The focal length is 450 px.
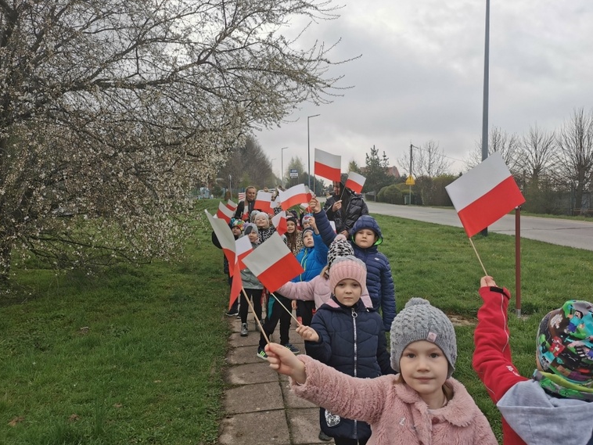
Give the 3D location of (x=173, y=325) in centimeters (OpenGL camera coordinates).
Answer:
(-170, -142, -627)

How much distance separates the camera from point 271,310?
546 cm

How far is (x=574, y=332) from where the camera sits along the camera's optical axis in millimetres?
1439

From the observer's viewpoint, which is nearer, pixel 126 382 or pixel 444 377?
pixel 444 377

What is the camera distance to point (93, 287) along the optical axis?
321 inches

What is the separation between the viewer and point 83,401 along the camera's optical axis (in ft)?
13.0

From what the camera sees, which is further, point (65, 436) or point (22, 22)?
point (22, 22)

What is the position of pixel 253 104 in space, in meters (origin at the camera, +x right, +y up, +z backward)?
(-0.78, 2.18, -8.33)

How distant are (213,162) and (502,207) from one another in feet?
21.5

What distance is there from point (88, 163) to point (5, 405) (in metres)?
3.49

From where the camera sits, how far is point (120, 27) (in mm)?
7258

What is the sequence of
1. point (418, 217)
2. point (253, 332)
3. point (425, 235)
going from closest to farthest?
point (253, 332), point (425, 235), point (418, 217)

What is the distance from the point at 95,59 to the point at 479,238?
11.3m

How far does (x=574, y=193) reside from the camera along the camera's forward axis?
25446 millimetres

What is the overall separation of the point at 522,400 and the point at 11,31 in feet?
24.3

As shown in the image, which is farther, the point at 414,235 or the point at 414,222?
the point at 414,222

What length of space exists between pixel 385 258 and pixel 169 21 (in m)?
5.41

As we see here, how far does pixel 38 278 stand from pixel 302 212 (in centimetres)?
667

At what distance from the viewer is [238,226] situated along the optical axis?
314 inches

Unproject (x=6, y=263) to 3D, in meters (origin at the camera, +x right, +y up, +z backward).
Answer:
(-4.08, -0.57, -6.43)

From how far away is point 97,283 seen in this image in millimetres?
8241

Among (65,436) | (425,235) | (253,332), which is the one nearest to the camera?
(65,436)

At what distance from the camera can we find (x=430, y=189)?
4389cm
